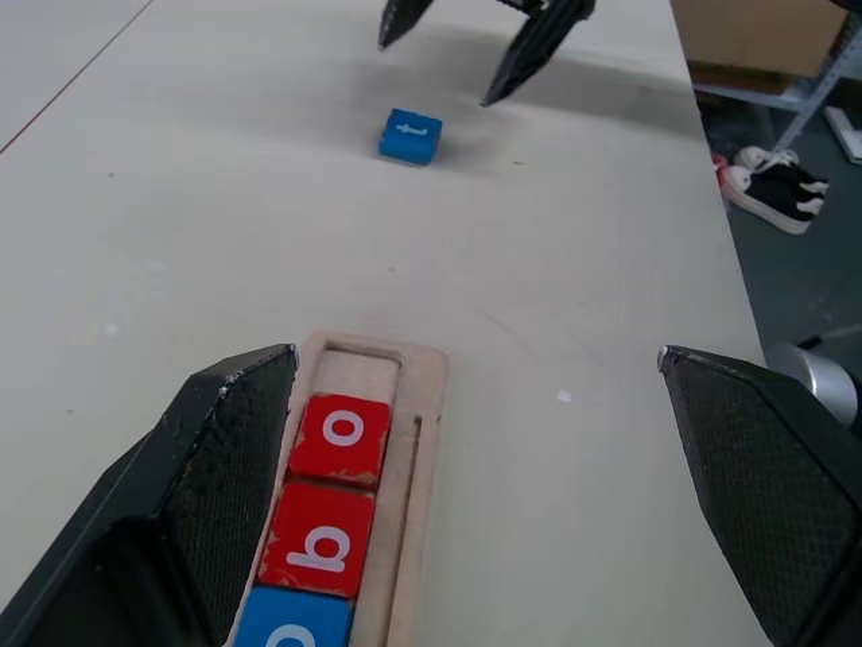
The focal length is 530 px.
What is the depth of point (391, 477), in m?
0.191
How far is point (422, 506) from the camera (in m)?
0.187
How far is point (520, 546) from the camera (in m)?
0.185
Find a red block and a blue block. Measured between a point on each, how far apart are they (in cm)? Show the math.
Red block: at (315, 549), depth ~ 16.8 cm
Blue block: at (411, 135), depth ~ 29.5 cm
Offset across the image ~ 17.9 cm
Depth offset = 29.5 - 16.8 = 12.7 cm
Distance = sqrt(offset across the image**2 + depth offset**2) = sqrt(17.9**2 + 12.7**2) = 21.9 cm
